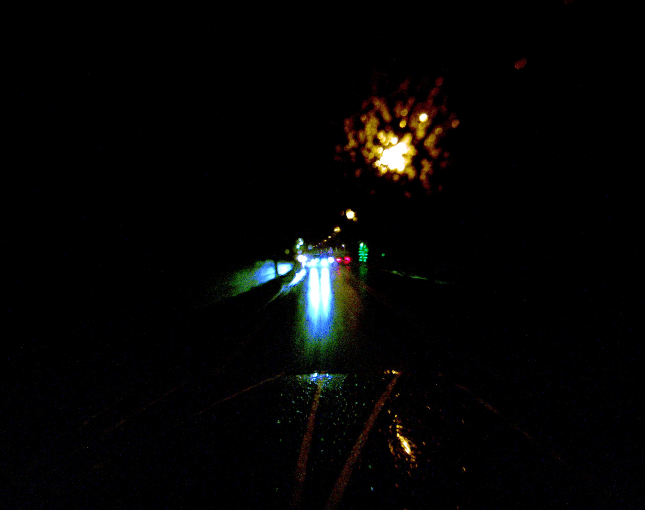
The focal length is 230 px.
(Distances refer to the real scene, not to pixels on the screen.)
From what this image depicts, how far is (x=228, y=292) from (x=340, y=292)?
4541 millimetres

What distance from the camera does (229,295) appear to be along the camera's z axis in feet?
24.2

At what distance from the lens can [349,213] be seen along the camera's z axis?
18306 mm

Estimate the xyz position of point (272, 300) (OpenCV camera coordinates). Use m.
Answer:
(-1.87, 1.56, 8.26)

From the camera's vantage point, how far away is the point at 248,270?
9.59m

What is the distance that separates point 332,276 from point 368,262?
55.1ft

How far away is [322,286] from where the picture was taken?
12.2m

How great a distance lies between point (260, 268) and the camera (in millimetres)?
11549

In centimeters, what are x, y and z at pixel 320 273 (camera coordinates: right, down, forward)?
(-40, 206, 2986)

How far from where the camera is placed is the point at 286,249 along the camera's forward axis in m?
20.7

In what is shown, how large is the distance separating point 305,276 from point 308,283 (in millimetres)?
5097

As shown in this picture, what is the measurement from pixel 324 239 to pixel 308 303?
43.0 metres

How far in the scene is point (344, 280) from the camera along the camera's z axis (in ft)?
47.3

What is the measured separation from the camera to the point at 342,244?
185ft

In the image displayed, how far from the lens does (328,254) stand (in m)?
57.6

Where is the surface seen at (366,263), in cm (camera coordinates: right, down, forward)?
(621, 85, 3274)
